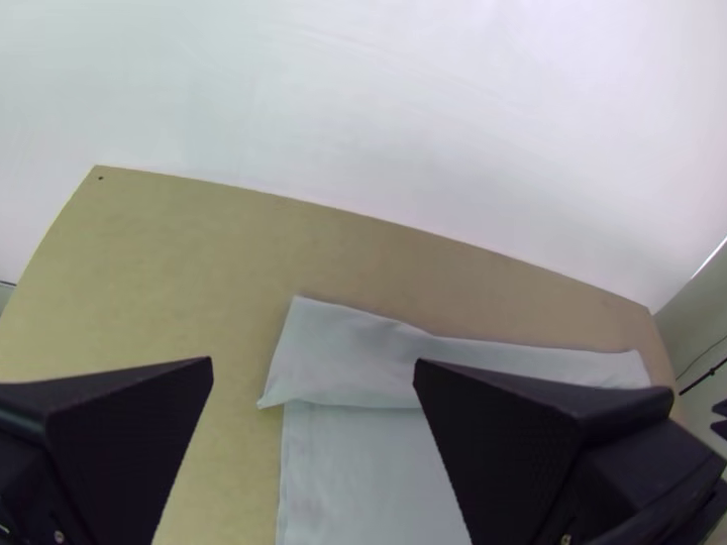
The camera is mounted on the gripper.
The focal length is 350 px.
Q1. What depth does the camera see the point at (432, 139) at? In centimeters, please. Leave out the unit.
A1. 38.9

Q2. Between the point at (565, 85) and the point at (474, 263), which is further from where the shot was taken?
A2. point at (474, 263)

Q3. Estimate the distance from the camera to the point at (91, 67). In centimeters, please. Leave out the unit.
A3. 24.5

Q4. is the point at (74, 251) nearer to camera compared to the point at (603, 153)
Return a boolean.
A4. true

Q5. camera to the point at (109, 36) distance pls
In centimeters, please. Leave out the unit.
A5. 22.7

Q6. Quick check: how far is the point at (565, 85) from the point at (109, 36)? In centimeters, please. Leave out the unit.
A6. 52.1

